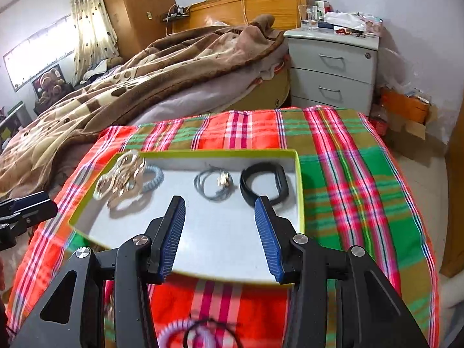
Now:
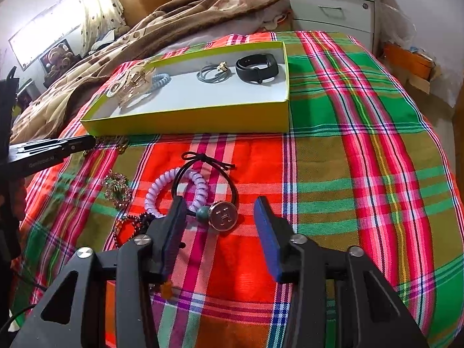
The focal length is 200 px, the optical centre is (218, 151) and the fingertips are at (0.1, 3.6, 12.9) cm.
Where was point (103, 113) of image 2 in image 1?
[91, 210]
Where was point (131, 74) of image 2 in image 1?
[119, 171]
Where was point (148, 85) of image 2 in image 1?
[138, 188]
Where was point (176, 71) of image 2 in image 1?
[170, 165]
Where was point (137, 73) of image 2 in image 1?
[125, 172]
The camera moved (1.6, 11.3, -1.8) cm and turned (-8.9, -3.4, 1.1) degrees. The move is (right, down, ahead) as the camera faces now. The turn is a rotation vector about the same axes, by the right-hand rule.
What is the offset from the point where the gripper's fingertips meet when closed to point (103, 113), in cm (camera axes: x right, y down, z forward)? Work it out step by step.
Same point in image 1: (91, 210)
Lens distortion: too large to triangulate
Depth by eye ≈ 28.0 cm
Right of the camera ≈ -18.6 cm
Down from the camera ≈ -6.2 cm
Offset = (right, down, depth) - fingertips = (-18.6, -6.2, 28.0) - (0.1, 3.6, 12.9) = (-18.7, -9.8, 15.1) cm
Would the fingertips close on that exact spot? no
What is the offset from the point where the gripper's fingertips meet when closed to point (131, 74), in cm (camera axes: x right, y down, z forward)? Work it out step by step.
Same point in image 1: (119, 171)
Lens distortion: too large to triangulate
Depth by eye ≈ 26.6 cm
Right of the camera ≈ -13.1 cm
Down from the camera ≈ -11.7 cm
Offset = (right, down, depth) - fingertips = (-13.1, -11.7, 26.6) - (0.1, 3.6, 12.9) = (-13.2, -15.3, 13.7) cm
Would the fingertips close on that exact spot? no
